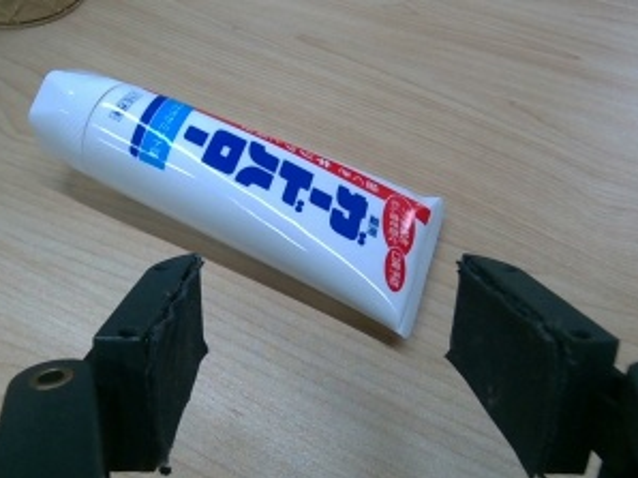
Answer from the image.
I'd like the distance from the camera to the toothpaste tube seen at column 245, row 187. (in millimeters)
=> 156
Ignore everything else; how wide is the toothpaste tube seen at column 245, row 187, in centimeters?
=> 4.0
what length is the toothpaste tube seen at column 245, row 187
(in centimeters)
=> 15.4
